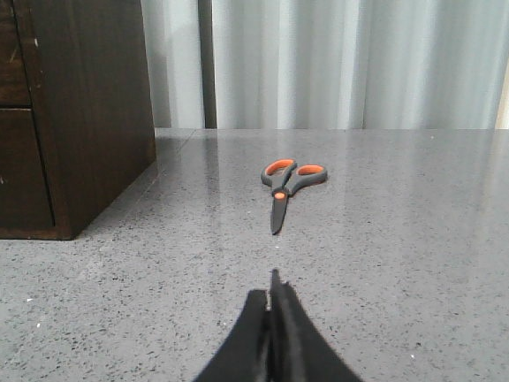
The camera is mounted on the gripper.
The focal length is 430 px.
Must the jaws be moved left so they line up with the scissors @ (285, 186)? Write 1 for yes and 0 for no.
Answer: 0
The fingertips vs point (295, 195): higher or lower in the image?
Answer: The fingertips are lower in the image.
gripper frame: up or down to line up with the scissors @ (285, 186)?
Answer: The gripper should go down.
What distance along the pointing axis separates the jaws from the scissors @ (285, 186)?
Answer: 36.5 centimetres ahead.
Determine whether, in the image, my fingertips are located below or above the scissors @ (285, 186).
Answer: The fingertips appear below the scissors @ (285, 186) in the image.
